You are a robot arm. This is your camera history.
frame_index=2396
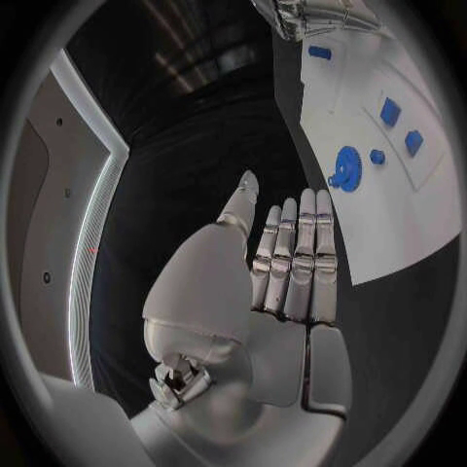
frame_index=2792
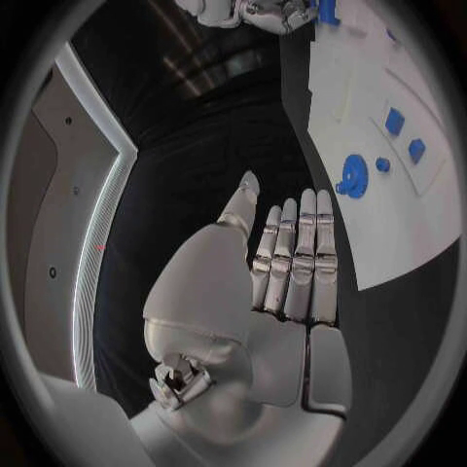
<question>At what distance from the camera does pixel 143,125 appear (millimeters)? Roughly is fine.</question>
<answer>1131</answer>
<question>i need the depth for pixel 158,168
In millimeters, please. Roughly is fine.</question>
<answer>1054</answer>
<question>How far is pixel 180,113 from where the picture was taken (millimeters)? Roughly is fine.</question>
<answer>1054</answer>
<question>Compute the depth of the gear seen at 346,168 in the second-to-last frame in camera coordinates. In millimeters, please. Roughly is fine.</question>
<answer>159</answer>
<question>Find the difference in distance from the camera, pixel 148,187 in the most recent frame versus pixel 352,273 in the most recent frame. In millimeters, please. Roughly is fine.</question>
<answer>834</answer>
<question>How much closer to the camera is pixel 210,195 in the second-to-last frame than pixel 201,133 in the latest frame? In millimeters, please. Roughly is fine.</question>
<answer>241</answer>
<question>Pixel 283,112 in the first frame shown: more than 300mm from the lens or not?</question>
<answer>Yes</answer>
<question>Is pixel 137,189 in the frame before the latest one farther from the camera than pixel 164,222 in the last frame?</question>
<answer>Yes</answer>
